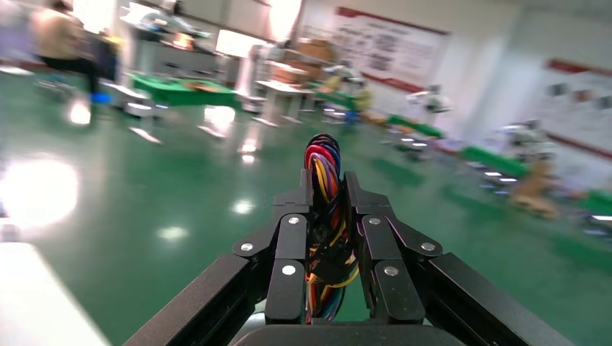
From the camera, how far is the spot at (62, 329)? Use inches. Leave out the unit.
29.6
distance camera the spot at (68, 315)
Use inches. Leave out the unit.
31.0
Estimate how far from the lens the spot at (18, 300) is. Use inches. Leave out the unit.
31.0
